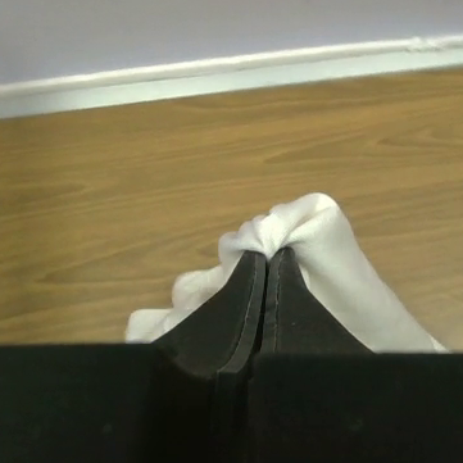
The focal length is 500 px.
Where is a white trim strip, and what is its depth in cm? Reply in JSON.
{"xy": [294, 67], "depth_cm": 46.4}
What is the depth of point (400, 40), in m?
0.47
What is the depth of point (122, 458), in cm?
3.2
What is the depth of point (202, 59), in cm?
45.6
